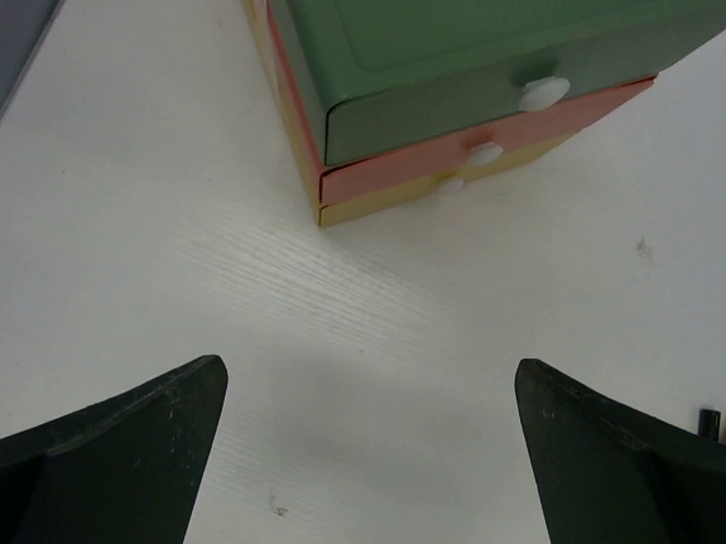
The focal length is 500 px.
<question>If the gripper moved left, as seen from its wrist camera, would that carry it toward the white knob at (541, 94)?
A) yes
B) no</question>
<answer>B</answer>
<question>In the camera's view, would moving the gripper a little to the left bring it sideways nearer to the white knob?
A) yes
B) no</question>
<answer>B</answer>
